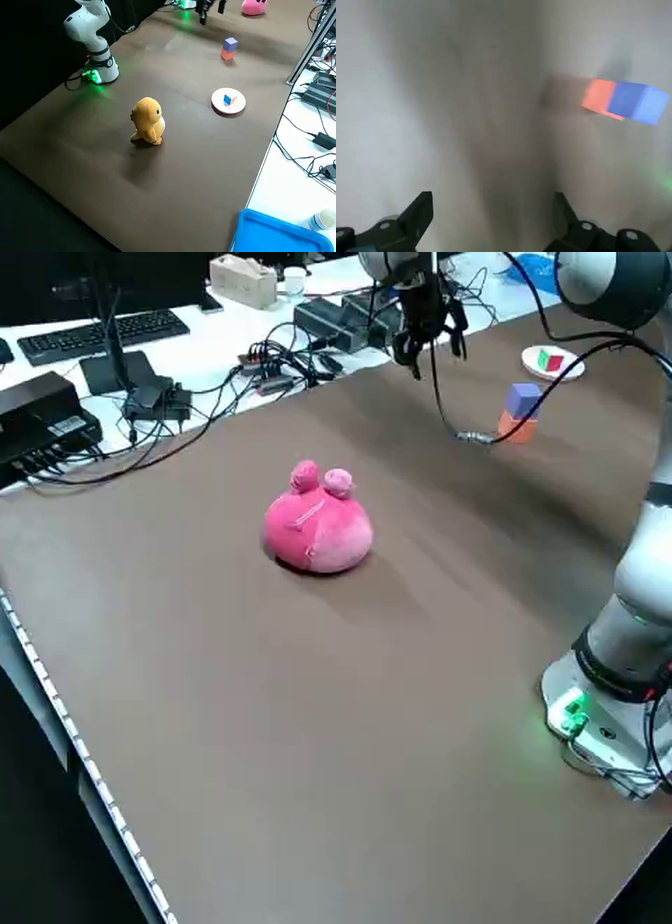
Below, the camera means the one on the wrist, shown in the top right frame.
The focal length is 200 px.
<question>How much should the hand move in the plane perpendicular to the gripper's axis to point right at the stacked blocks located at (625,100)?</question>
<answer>0.213 meters to the right / 0.075 meters up</answer>
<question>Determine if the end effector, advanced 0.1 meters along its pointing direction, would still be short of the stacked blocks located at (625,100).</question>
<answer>yep</answer>
